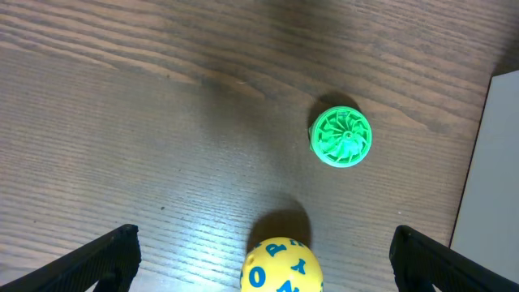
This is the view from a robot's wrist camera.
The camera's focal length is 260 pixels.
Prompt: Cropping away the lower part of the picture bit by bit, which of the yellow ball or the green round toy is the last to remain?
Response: The green round toy.

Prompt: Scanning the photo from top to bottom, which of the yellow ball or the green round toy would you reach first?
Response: The green round toy.

